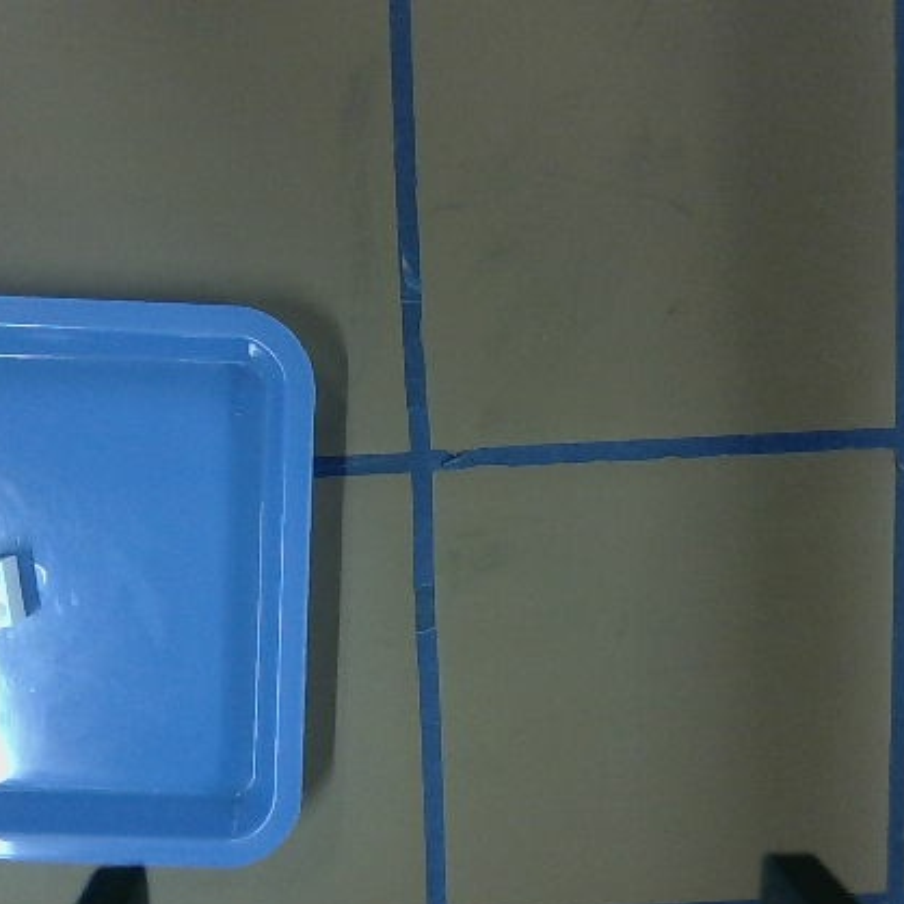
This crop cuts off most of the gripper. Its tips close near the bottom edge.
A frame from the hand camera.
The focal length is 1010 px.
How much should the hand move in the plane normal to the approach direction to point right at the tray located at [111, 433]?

Left 141 mm / up 62 mm.

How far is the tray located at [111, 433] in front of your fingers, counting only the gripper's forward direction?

337 mm.

